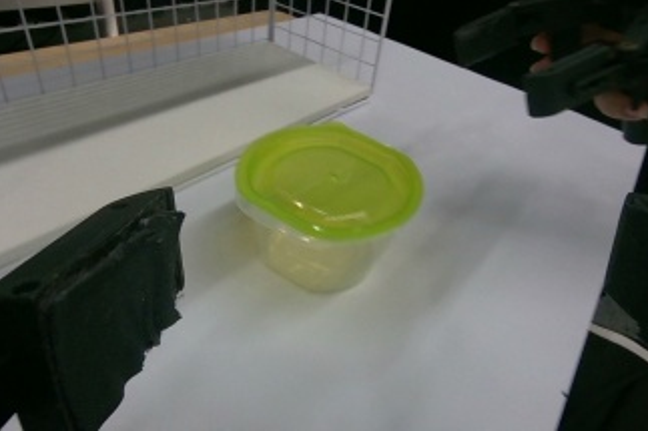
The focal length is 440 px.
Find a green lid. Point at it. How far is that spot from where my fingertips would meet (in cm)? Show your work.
Where the fingertips would meet: pixel (392, 215), depth ≈ 11.2 cm
Green lid: pixel (326, 179), depth ≈ 25.2 cm
Forward = object depth − fingertip depth = 25.2 − 11.2 = 14.0 cm
Right of the fingertips ≈ -2.5 cm
Down from the fingertips ≈ -1.3 cm
Distance = √(forward² + right² + down²) = √(14.0² + (-2.5)² + (-1.3)²) = 14.3 cm
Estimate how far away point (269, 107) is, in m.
0.393
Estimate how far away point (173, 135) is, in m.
0.334
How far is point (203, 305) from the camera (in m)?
0.235
